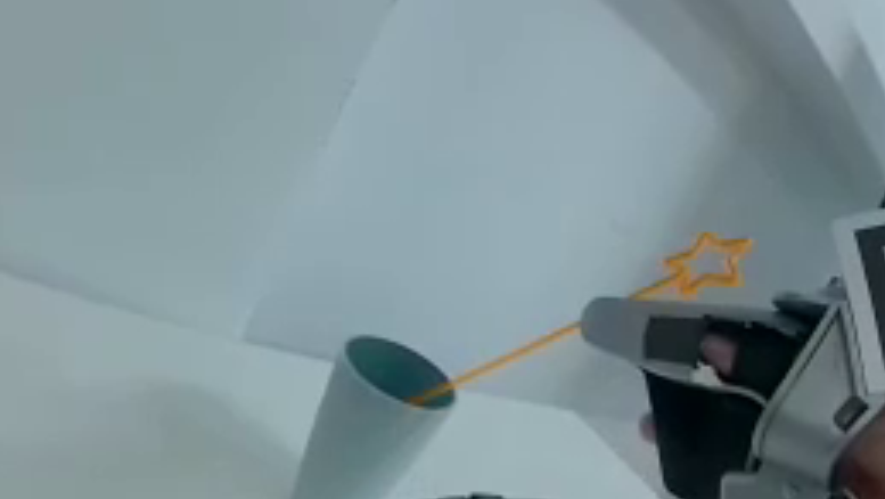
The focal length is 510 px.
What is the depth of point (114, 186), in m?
0.378
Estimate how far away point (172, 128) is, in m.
0.382
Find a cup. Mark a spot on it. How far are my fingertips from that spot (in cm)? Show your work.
Where the fingertips would meet: at (491, 489), depth ~ 11.0 cm
Cup: at (374, 428), depth ~ 28.4 cm
Forward = object depth - fingertip depth = 28.4 - 11.0 = 17.4 cm
Right of the fingertips ~ -5.5 cm
Down from the fingertips ~ 4.8 cm
Distance = sqrt(forward**2 + right**2 + down**2) = sqrt(17.4**2 + (-5.5)**2 + 4.8**2) = 18.9 cm
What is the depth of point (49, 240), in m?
0.367
